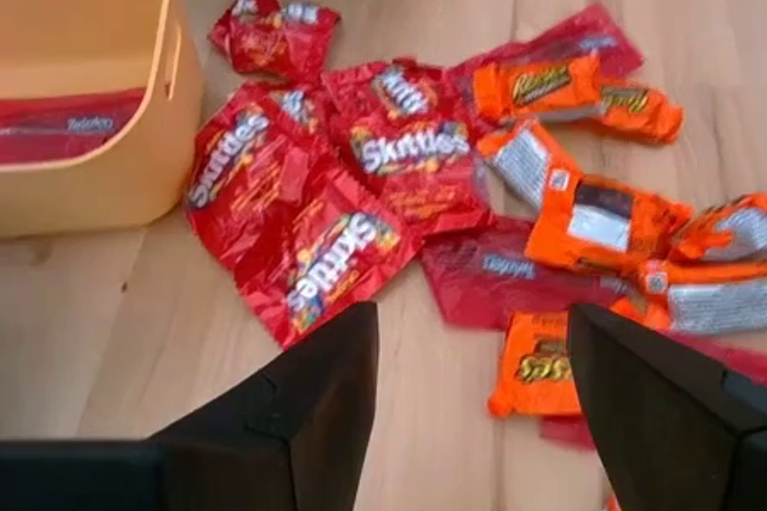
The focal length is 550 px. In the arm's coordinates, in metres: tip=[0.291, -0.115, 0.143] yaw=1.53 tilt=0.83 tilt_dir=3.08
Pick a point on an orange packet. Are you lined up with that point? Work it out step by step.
Orange packet: pixel (536, 387)
Spot straight below the gripper: (445, 435)
Gap right in the picture ≈ 0.039 m
Gap up in the picture ≈ 0.018 m
Picture right, in the arm's axes = (cos(yaw), sin(yaw)) = (cos(1.53), sin(1.53)) = (0.041, 0.999)
Picture up, in the arm's axes = (-sin(yaw), cos(yaw)) = (-0.999, 0.041)
Move = gap right × picture right + gap up × picture up = 0.039 × (0.041, 0.999) + 0.018 × (-0.999, 0.041) = (-0.016, 0.040) m
New position = tip + move = (0.291, -0.115) + (-0.016, 0.040) = (0.275, -0.075) m
Distance to move = √((-0.016)² + 0.040²) = 0.043 m
Lined up (within 0.02 m)? 0.043 ≥ 0.02, so no
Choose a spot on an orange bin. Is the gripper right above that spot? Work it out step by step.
Orange bin: pixel (96, 38)
Spot straight below the gripper: (445, 435)
Gap right in the picture ≈ -0.203 m
Gap up in the picture ≈ 0.216 m
Picture right, in the arm's axes = (cos(yaw), sin(yaw)) = (cos(1.53), sin(1.53)) = (0.041, 0.999)
Picture up, in the arm's axes = (-sin(yaw), cos(yaw)) = (-0.999, 0.041)
Move = gap right × picture right + gap up × picture up = -0.203 × (0.041, 0.999) + 0.216 × (-0.999, 0.041) = (-0.224, -0.194) m
New position = tip + move = (0.291, -0.115) + (-0.224, -0.194) = (0.067, -0.309) m
Distance to move = √((-0.224)² + (-0.194)²) = 0.296 m
Lined up (within 0.02 m)? 0.296 ≥ 0.02, so no
